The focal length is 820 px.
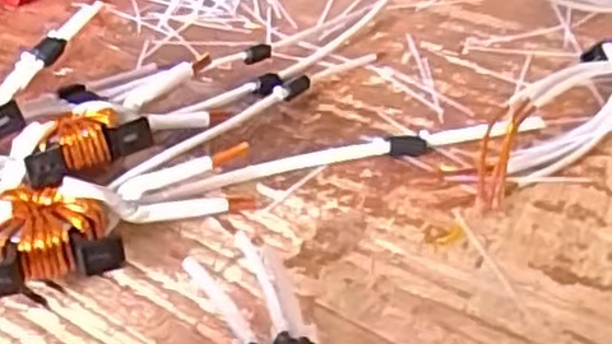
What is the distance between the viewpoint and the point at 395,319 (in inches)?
22.45

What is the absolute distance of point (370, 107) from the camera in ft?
2.522

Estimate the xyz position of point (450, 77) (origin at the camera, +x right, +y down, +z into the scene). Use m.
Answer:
(0.137, -0.092, 0.801)

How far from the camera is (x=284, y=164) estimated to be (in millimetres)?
687

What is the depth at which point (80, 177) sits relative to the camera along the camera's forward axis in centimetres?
60.4

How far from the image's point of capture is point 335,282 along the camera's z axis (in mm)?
592

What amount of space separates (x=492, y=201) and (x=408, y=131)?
0.105 meters

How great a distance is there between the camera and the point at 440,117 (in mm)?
751

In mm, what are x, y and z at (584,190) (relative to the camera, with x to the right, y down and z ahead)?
(215, 12, 676)

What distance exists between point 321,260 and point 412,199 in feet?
0.330

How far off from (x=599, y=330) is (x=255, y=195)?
0.853 ft

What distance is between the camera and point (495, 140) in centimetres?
71.1

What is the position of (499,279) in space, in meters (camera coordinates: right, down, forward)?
(0.132, 0.073, 0.600)

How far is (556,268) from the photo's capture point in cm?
60.6

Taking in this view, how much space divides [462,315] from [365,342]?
7.0cm

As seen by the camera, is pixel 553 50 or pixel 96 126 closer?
pixel 96 126

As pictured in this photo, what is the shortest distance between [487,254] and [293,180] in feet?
0.526

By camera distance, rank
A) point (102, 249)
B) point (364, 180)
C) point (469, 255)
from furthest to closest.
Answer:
point (364, 180) > point (469, 255) > point (102, 249)

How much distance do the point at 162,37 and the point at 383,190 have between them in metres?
0.332

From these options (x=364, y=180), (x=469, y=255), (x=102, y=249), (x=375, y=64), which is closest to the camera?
(x=102, y=249)

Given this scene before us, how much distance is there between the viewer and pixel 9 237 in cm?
55.5

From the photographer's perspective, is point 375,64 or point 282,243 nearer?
point 282,243
